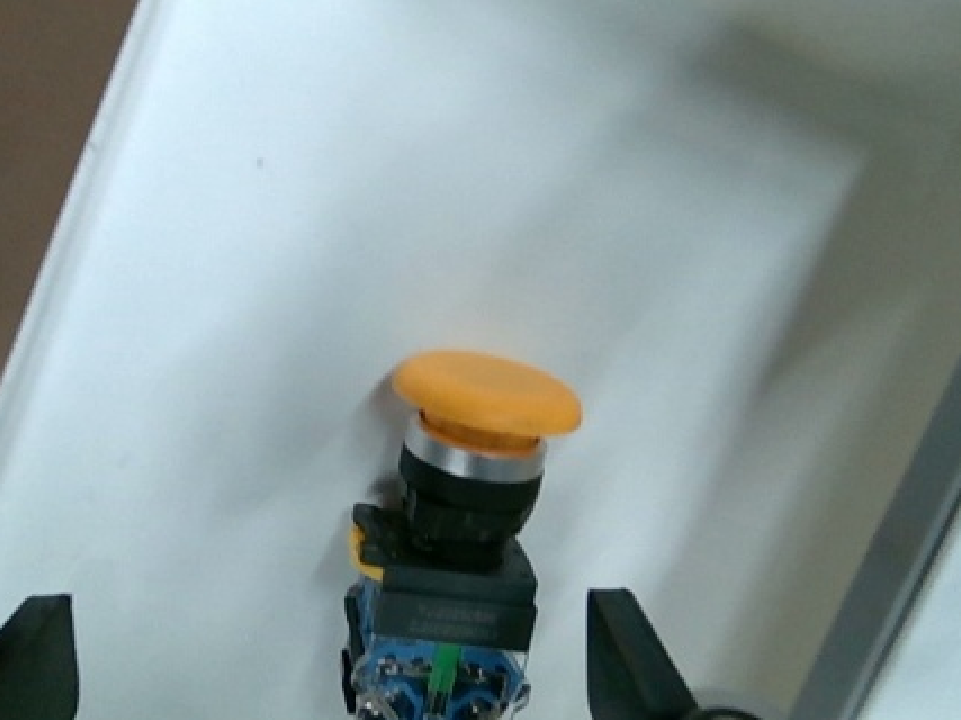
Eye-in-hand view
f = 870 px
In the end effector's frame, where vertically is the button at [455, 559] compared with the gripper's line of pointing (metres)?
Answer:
up 0.002 metres
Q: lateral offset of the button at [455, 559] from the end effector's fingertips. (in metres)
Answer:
right 0.025 metres
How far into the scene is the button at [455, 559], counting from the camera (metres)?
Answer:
0.180 metres
